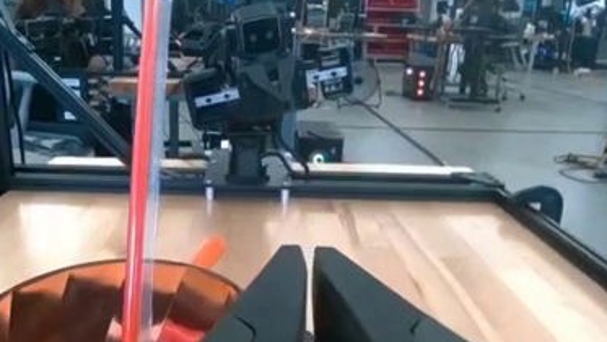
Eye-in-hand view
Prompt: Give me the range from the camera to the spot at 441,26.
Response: 4916 mm

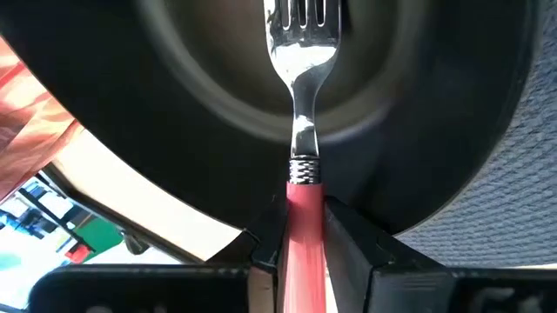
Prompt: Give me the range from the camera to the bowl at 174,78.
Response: 151 mm

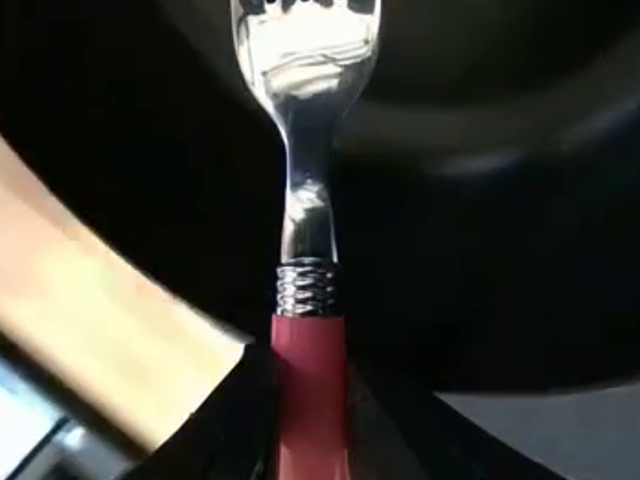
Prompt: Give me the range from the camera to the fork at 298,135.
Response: 104 mm

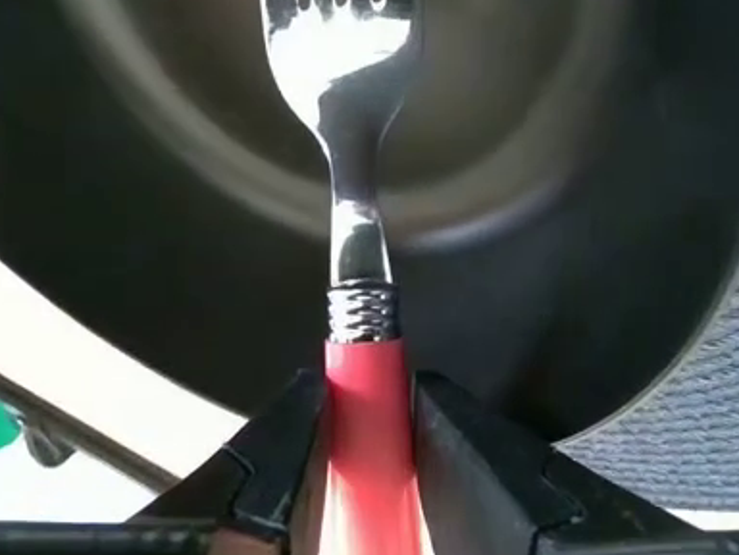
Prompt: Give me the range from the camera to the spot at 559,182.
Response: 127 mm

